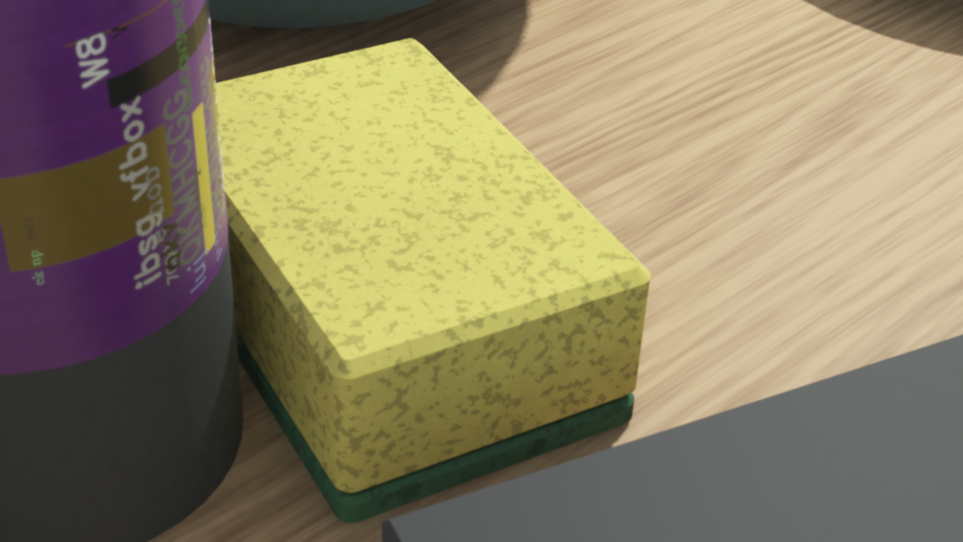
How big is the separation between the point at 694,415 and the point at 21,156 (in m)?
0.13

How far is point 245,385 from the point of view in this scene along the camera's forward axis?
0.27 m

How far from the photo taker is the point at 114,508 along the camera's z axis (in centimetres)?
23.1

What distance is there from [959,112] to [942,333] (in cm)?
8.3

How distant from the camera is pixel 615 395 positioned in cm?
25.6

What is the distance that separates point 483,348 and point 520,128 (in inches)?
4.49

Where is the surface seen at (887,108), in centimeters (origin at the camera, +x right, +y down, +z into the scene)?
(9.4, -3.7, 35.0)

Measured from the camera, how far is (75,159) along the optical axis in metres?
0.19

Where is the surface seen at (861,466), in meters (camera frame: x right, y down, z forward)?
(0.056, 0.029, 0.222)

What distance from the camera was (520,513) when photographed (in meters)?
0.21

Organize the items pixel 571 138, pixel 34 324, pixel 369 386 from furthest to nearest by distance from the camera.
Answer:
pixel 571 138 → pixel 369 386 → pixel 34 324

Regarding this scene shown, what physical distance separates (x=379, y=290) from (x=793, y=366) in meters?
0.09

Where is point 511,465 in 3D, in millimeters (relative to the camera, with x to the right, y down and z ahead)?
(5, 33, 253)

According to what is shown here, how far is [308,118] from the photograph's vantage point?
27.6cm

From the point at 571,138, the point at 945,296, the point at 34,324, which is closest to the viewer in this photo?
the point at 34,324

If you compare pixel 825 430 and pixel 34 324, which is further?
pixel 825 430

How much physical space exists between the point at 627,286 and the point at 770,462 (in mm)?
38

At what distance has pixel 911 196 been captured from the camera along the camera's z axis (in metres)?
0.32

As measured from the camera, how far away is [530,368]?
24.2 cm

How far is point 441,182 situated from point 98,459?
0.07 meters

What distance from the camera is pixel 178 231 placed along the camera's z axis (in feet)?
0.70

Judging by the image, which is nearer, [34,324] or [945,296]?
[34,324]

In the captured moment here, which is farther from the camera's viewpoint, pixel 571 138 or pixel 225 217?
pixel 571 138
